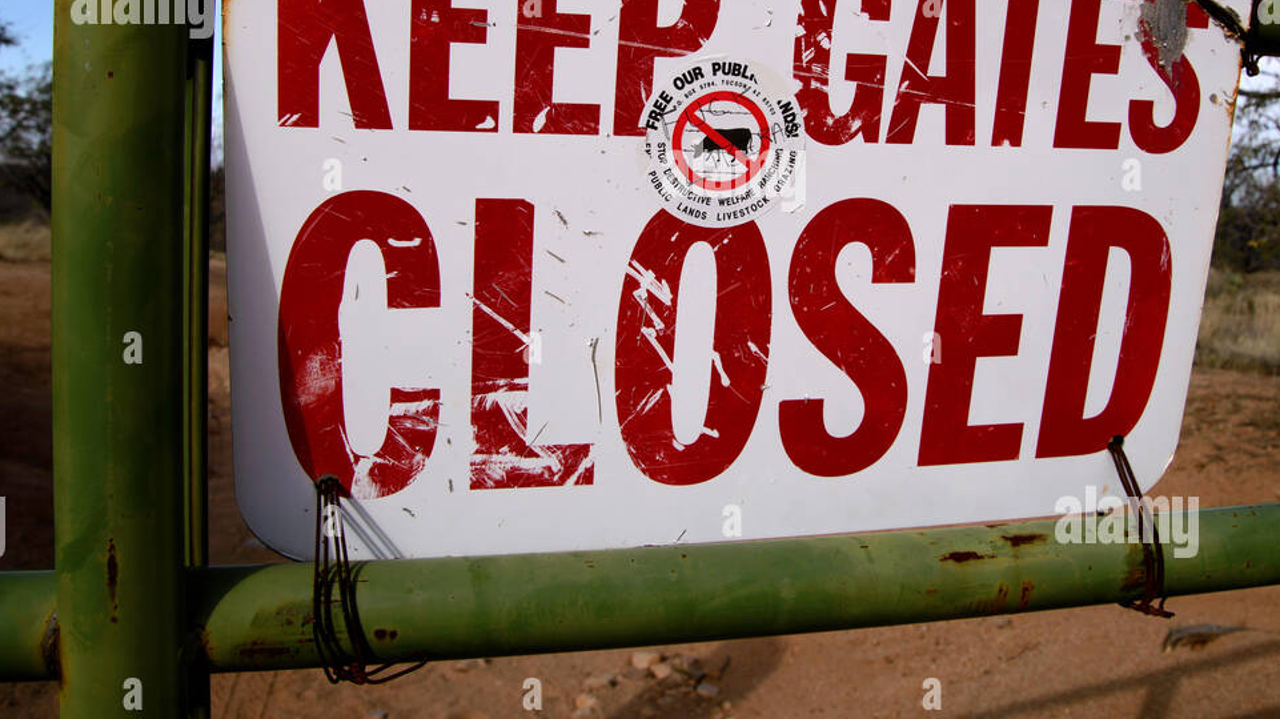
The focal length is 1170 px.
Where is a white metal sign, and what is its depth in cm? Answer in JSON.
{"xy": [709, 195], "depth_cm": 51.7}
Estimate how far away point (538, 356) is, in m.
0.508
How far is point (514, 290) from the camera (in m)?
0.503
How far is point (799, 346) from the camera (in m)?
0.540
